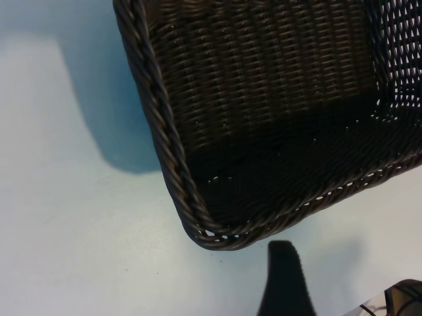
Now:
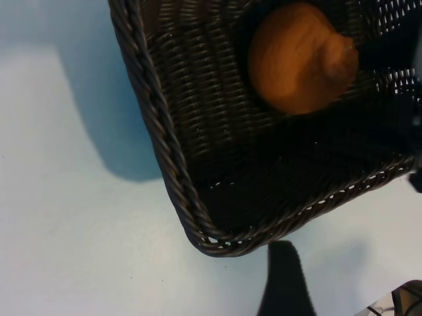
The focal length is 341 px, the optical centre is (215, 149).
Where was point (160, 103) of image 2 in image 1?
[161, 93]
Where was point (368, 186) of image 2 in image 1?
[366, 184]
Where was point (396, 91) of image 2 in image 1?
[396, 90]
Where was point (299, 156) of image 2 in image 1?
[298, 152]
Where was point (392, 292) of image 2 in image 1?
[385, 291]
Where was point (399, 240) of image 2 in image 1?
[395, 239]
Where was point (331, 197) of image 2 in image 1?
[329, 193]
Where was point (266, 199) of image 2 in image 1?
[264, 193]
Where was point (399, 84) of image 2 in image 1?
[399, 83]
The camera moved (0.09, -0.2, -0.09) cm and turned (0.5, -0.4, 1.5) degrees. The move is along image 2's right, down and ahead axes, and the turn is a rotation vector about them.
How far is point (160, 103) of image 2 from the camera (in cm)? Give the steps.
Match in image 1: (161, 93)
Lens distortion: small
Without the rotation = (161, 93) rotated by (-0.5, 0.4, -1.5) degrees = (162, 98)
Shift in y = 98 − 103 = -5 px, too small to triangulate
Depth by eye ≈ 14.9 cm
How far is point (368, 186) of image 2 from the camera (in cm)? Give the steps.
Match in image 1: (366, 184)
Lens distortion: small
Without the rotation = (366, 184) rotated by (-0.5, 0.4, -1.5) degrees = (370, 183)
Shift in y = 183 − 186 = -3 px, too small to triangulate
Depth by eye ≈ 19.8 cm
